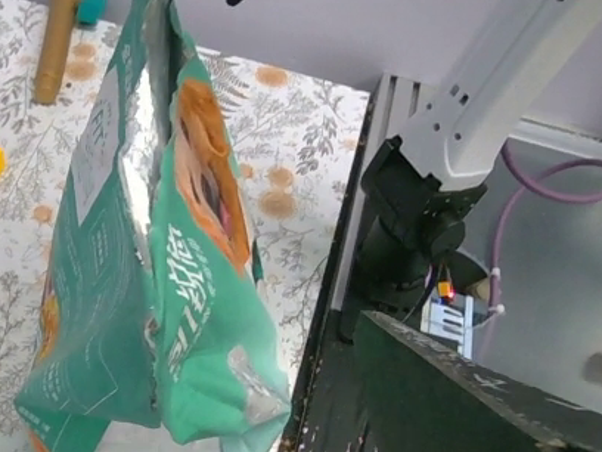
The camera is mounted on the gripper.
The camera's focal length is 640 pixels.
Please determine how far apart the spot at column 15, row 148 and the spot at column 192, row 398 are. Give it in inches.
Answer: 20.3 in
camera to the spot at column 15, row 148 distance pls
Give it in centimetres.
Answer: 64.4 cm
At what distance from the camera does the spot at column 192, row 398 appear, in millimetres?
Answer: 227 mm
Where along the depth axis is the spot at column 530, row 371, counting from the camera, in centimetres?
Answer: 60.8 cm
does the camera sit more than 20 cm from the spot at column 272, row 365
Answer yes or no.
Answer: Yes
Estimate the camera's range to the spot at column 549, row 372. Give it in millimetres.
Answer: 611 mm
